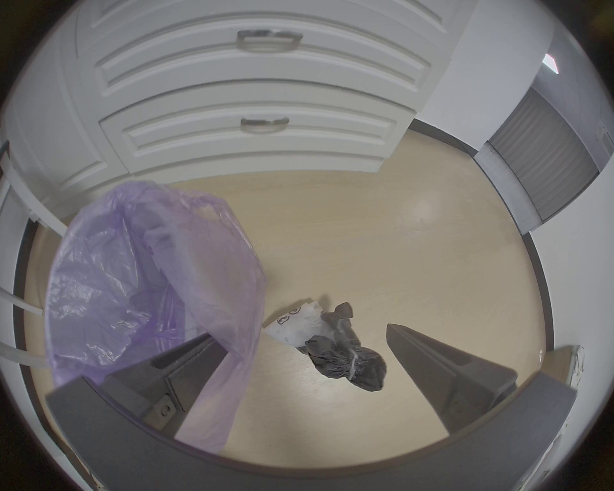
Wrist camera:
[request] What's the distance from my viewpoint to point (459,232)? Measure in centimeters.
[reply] 53.9 centimeters.
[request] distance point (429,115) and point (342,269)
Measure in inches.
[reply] 51.3 inches.
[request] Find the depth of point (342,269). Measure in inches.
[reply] 15.0 inches.
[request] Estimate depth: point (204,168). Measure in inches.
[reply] 15.4 inches.
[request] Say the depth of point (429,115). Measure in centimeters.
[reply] 79.9 centimeters.
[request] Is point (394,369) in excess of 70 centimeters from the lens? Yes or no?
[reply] No.
